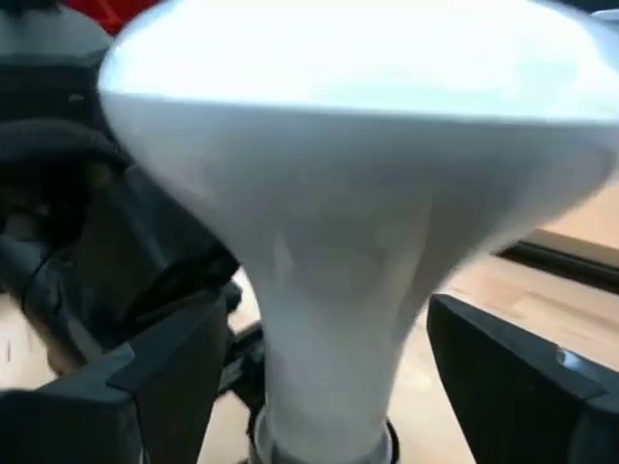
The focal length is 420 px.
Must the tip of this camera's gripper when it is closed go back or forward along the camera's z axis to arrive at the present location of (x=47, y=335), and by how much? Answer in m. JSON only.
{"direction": "forward", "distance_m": 0.042}

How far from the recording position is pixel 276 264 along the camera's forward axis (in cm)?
7.5

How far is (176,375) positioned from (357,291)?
34 millimetres

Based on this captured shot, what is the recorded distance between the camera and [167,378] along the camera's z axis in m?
0.065

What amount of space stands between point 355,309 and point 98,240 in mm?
95

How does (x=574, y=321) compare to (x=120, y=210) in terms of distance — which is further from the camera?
(x=574, y=321)

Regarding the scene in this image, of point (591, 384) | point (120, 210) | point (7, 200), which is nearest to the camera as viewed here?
point (591, 384)

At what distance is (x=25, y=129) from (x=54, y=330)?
72mm

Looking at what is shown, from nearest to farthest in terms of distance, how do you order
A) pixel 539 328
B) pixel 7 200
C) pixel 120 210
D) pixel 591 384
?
pixel 591 384 → pixel 120 210 → pixel 7 200 → pixel 539 328

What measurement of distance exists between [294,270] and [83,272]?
10.2 cm

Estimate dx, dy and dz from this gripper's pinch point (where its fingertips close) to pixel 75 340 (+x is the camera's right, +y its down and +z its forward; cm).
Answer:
(-8.8, 2.0, 3.3)

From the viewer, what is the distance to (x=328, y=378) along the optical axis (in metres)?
0.091

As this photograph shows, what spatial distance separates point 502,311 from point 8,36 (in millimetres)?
364

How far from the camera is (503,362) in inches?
2.98

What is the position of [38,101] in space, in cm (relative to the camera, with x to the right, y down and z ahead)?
(-9.7, -4.7, 14.5)

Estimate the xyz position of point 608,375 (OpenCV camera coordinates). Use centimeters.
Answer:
(4.6, 2.2, 6.6)

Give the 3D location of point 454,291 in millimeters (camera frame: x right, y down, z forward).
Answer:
(131, 54, 384)

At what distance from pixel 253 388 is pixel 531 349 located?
114mm

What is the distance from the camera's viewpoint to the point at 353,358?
3.45 inches

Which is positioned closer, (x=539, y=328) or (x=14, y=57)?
(x=14, y=57)

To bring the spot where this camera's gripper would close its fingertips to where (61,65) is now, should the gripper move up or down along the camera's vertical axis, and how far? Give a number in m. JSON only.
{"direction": "up", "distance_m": 0.077}

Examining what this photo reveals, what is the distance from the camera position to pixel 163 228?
125mm

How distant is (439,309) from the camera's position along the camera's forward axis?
0.101m

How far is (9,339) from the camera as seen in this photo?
0.300 metres

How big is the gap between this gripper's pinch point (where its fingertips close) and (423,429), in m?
0.164

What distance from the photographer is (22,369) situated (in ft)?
0.889

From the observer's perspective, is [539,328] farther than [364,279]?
Yes
